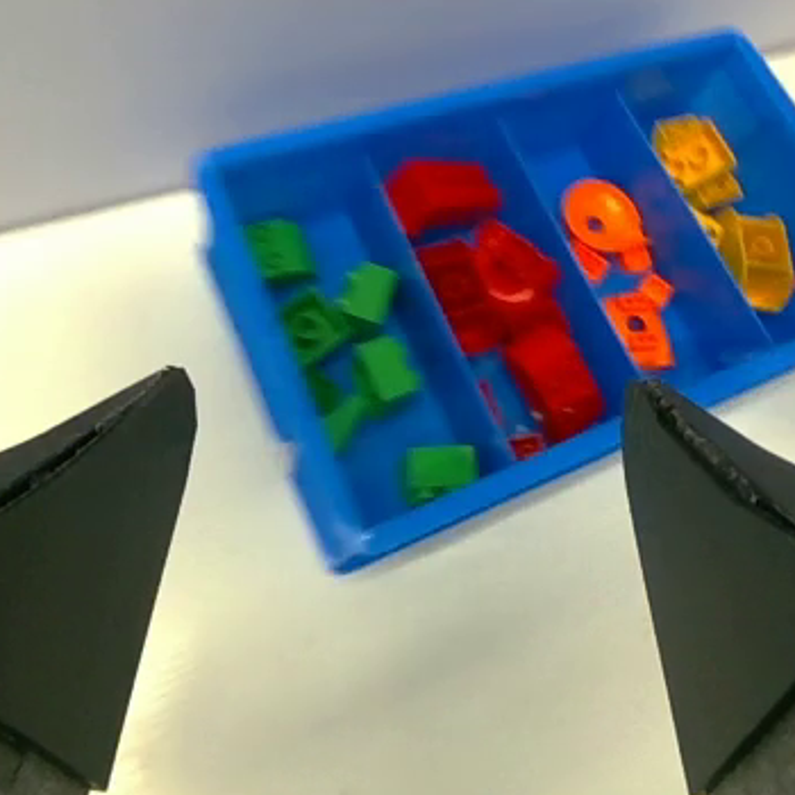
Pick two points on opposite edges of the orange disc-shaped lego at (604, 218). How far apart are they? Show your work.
True size: about 4.5 cm
Endpoints: (604, 180), (604, 250)
Size in the image = 250 - 180 = 70 px
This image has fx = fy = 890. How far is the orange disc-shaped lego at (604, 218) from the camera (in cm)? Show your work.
Depth = focal length * true size / size in the image = 890 * 4.5 / 70 = 57.2 cm
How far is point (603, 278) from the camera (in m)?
0.529
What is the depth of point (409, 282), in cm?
45.4
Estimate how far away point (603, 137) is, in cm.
55.1
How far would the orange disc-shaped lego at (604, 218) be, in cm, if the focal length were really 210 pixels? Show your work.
Depth = focal length * true size / size in the image = 210 * 4.5 / 70 = 13.5 cm
